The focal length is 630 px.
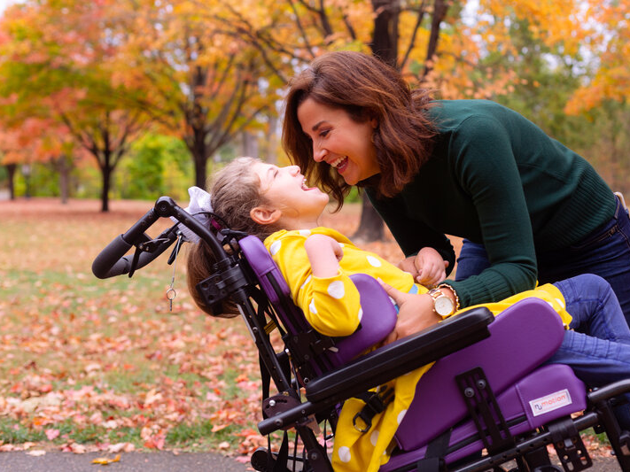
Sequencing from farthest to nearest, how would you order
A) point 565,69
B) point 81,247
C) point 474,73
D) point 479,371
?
point 565,69 > point 474,73 > point 81,247 > point 479,371

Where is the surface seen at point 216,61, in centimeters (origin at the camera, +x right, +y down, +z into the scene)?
(-289, -514, 1856)

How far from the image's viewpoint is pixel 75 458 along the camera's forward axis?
3.51 m

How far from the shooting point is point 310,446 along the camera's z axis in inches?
78.9

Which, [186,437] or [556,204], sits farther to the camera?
[186,437]

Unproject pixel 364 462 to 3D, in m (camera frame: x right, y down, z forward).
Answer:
(0.16, 0.74, 2.04)

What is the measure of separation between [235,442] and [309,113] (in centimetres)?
226

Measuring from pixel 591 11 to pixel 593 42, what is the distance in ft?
7.24

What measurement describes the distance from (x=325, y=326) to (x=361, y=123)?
769 millimetres

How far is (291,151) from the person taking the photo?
8.34ft

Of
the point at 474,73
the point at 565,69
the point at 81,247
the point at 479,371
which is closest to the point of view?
the point at 479,371

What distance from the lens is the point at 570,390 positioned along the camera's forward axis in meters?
1.88

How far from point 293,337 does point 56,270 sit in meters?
9.69

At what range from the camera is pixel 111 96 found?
2020 cm

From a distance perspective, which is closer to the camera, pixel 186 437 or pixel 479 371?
pixel 479 371

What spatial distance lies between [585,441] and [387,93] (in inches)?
93.8

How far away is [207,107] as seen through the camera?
67.4 ft

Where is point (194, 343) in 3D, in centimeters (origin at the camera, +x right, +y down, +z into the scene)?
(-118, 105, 618)

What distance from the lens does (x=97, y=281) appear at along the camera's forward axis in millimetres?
9769

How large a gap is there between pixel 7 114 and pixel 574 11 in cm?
1817

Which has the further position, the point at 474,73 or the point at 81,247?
the point at 474,73

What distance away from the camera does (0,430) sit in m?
3.81

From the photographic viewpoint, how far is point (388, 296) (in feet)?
6.79
